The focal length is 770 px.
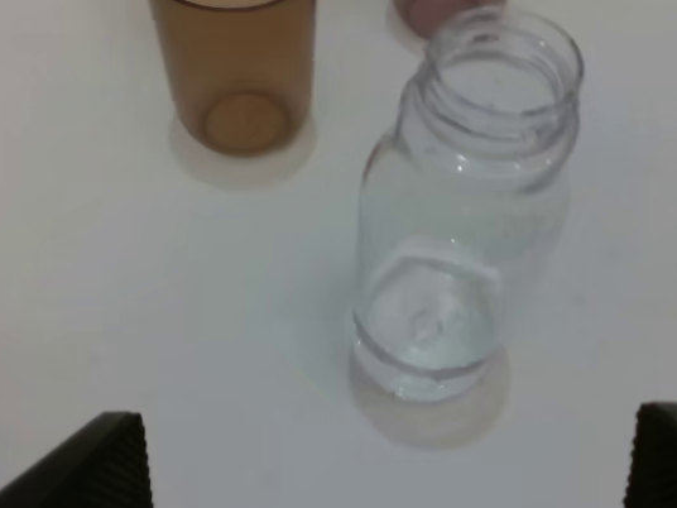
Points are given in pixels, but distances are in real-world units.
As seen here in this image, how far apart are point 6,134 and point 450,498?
0.865ft

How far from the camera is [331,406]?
300 millimetres

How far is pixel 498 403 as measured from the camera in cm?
30.5

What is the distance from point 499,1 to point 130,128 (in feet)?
0.679

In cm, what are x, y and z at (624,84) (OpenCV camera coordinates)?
(15.8, -9.4, 42.1)

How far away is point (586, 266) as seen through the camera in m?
0.349

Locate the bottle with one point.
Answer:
(466,205)

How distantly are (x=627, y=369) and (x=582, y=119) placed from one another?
0.478 feet

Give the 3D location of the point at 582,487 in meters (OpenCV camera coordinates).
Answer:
(0.092, 0.087, 0.290)

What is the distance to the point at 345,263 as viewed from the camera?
34.1cm

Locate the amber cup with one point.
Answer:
(231,41)

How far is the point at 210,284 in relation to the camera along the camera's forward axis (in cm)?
33.1

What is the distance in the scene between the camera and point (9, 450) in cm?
28.6

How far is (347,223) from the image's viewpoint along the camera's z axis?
355 millimetres

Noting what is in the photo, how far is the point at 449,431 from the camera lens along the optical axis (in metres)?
0.296

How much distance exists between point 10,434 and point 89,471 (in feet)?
0.711
